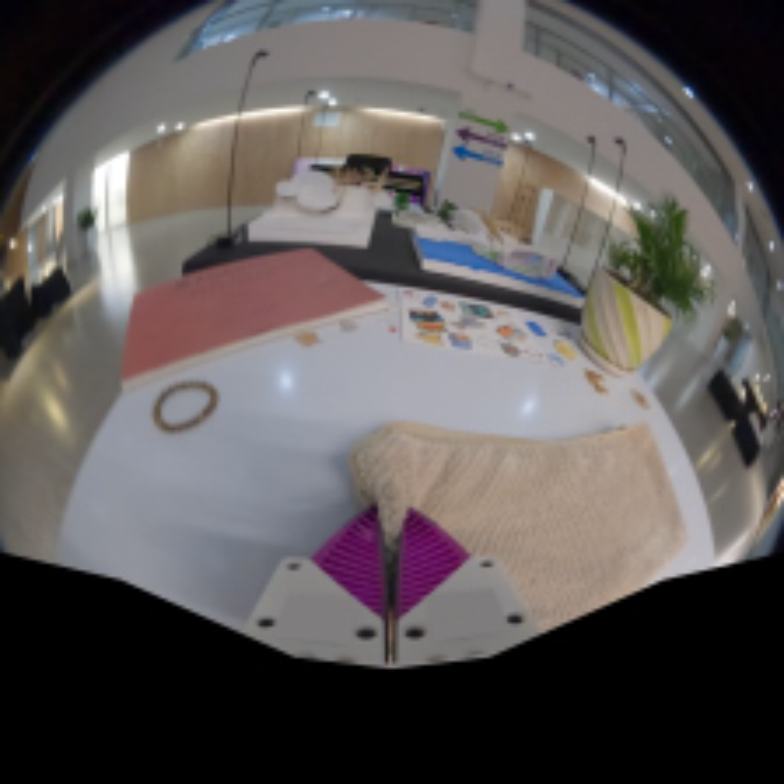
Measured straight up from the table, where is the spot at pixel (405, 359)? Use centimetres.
0.0
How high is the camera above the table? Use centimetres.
21.1
